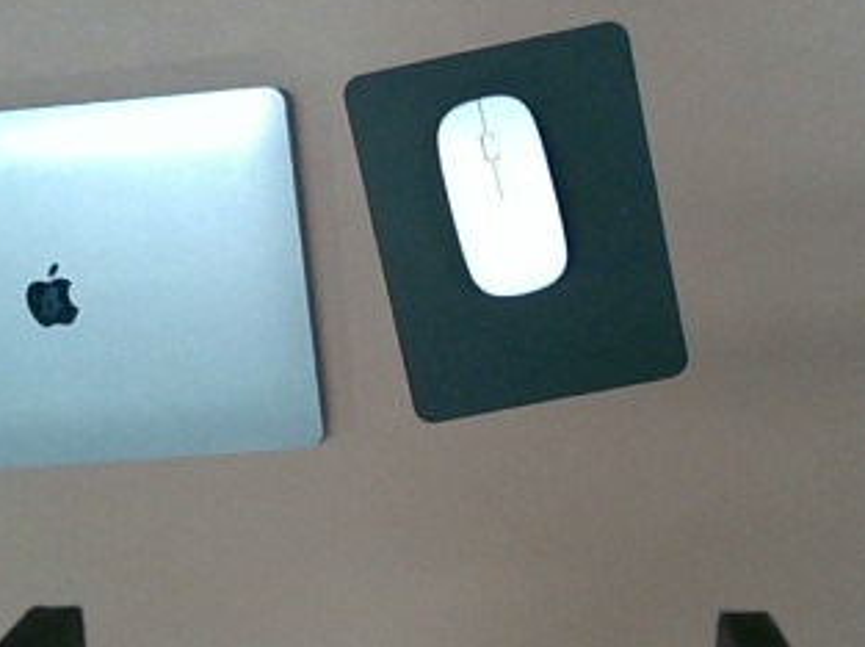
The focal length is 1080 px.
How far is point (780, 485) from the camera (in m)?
0.643
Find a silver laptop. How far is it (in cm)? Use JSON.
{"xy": [37, 286], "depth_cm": 62.6}
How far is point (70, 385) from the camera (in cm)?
63.6
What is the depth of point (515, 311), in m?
0.629
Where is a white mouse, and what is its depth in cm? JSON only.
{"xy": [493, 147], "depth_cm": 59.2}
